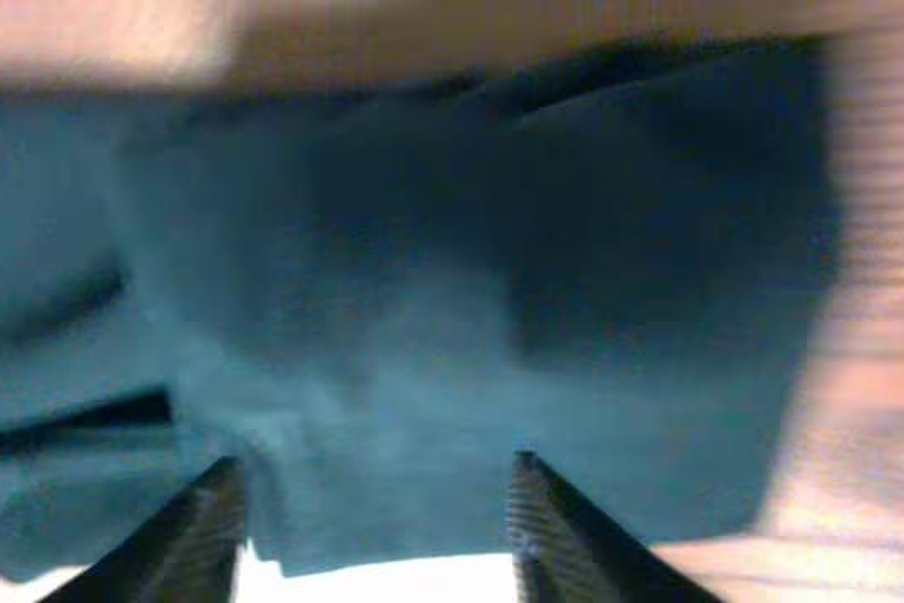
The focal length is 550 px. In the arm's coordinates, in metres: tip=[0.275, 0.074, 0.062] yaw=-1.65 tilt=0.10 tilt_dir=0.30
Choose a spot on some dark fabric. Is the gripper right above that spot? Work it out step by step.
Dark fabric: at (424, 277)
Going straight down, the gripper lands at: (381, 365)
Offset right in the image: about 0.011 m
Offset up in the image: about 0.024 m
Image right, in the arm's axes = (cos(yaw), sin(yaw)) = (cos(-1.65), sin(-1.65)) = (-0.079, -0.997)
Image up, in the arm's axes = (-sin(yaw), cos(yaw)) = (0.997, -0.079)
Move = offset right * image right + offset up * image up = 0.011 * (-0.079, -0.997) + 0.024 * (0.997, -0.079) = (0.023, -0.013) m
New position = tip + move = (0.275, 0.074) + (0.023, -0.013) = (0.298, 0.061) m
Distance to move = sqrt(0.023^2 + (-0.013)^2) = 0.026 m
Lined up (within 0.02 m)? 0.026 >= 0.02, so no
